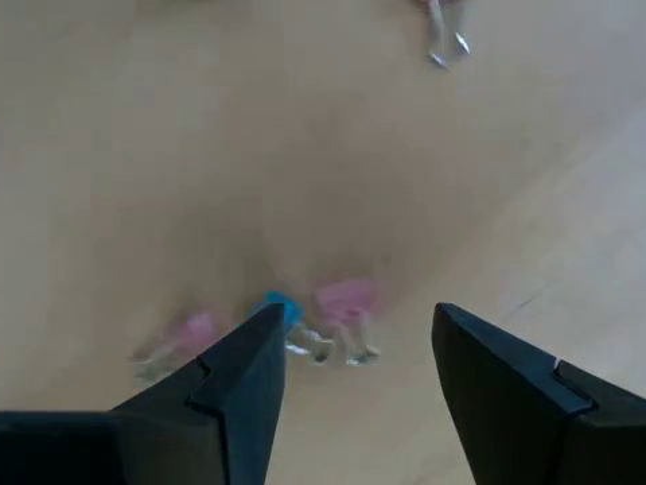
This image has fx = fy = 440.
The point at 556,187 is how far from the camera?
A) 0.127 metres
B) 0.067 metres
A
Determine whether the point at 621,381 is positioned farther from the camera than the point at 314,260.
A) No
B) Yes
B
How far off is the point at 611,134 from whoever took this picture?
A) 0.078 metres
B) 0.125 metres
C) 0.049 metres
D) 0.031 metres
B
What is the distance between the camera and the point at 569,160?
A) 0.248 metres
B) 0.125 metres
B
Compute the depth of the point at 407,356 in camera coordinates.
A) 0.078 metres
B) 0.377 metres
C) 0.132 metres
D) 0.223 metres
C
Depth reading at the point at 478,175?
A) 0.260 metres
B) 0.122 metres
B
